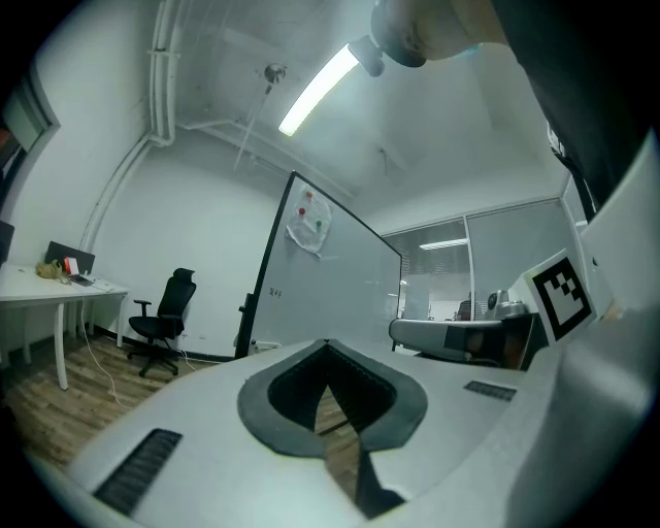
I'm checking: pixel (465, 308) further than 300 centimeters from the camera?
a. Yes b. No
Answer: b
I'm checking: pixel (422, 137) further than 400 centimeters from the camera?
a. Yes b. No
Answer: b
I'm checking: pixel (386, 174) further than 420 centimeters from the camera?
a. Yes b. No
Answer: b
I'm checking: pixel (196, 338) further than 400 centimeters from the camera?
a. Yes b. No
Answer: b
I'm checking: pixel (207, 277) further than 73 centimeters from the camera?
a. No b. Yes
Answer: b
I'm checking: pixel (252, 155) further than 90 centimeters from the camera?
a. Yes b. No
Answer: a
